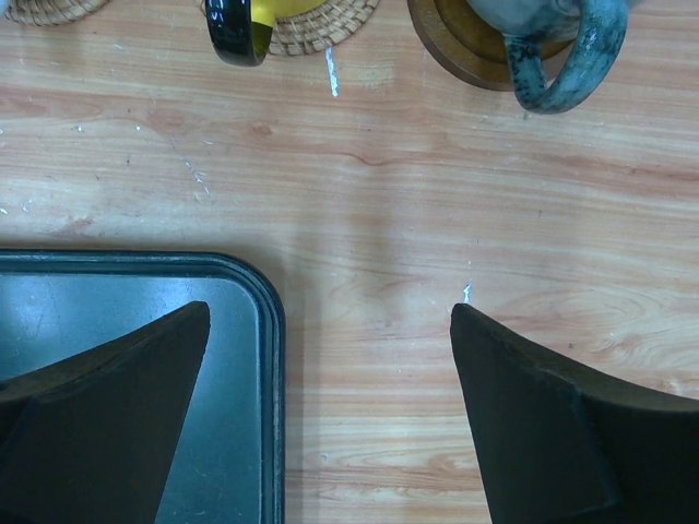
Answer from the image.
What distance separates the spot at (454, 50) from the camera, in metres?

0.21 metres

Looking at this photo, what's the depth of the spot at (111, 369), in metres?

0.09 metres

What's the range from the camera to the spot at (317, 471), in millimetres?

248 millimetres

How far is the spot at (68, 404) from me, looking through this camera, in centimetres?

7 centimetres

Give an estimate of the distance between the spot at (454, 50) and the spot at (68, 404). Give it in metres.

0.22 metres

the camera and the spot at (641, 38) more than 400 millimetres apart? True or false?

false

